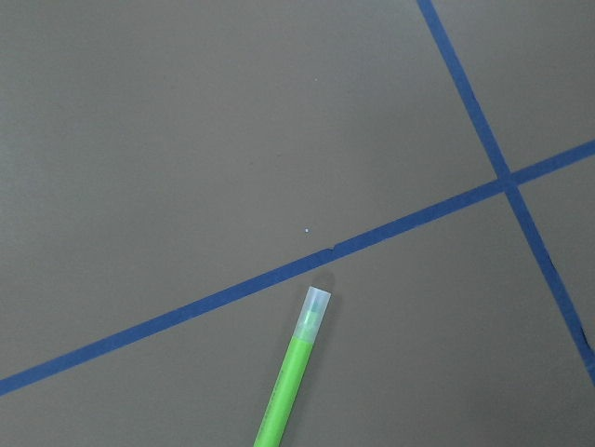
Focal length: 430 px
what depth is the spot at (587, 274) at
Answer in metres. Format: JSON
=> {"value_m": 0.299}
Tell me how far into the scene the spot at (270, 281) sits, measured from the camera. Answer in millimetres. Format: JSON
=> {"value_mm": 302}
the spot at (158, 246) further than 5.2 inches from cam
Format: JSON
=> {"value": true}
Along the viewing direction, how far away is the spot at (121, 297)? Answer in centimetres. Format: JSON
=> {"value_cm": 30.2}
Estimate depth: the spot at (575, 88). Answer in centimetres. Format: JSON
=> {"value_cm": 31.2}
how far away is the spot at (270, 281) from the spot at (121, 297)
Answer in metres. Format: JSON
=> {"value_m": 0.105}
